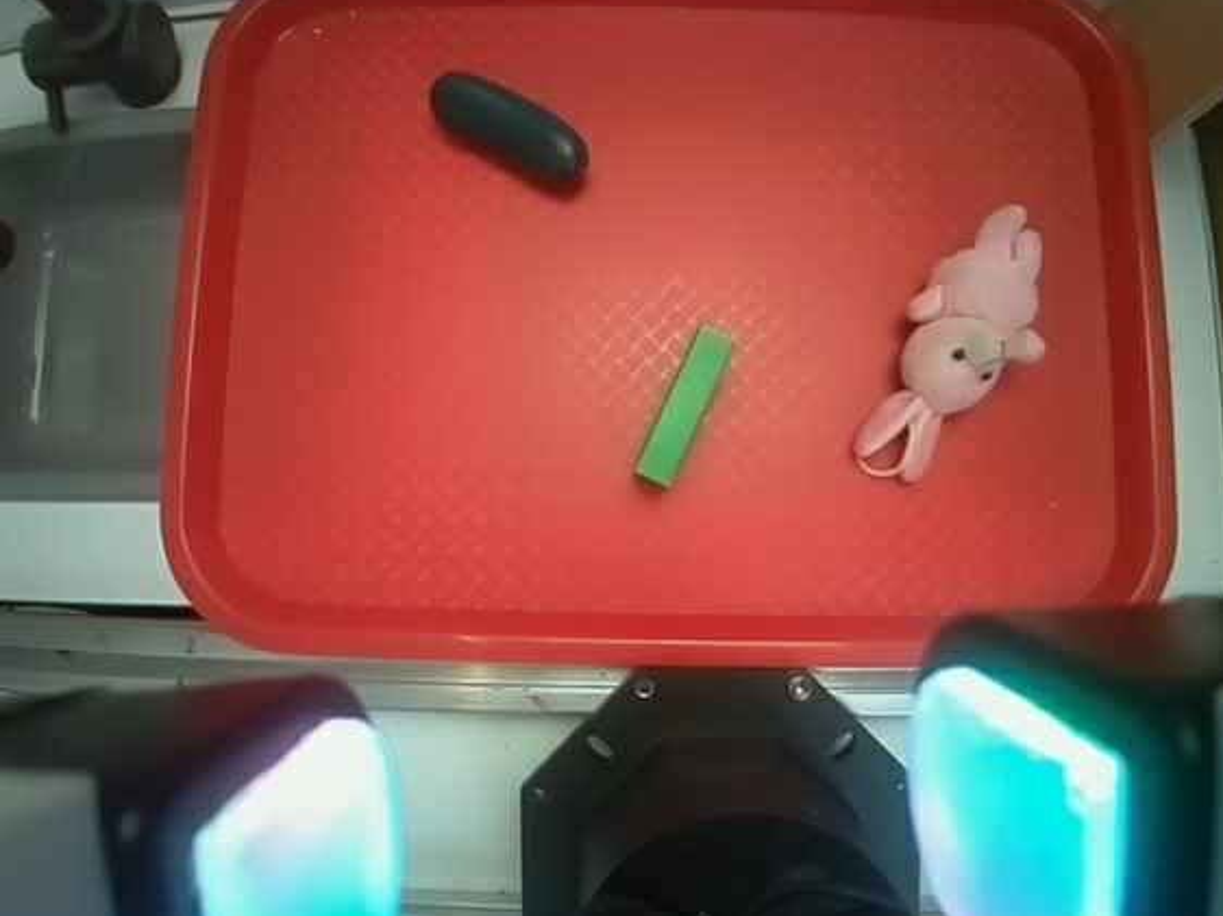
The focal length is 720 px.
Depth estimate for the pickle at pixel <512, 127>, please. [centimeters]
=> 28.5cm
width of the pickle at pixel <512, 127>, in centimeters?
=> 2.6cm
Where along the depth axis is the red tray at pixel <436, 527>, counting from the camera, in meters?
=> 0.292m
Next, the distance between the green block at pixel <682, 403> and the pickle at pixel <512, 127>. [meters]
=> 0.132m
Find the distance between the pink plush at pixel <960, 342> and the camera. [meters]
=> 0.278m
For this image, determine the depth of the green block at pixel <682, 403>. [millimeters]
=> 274mm
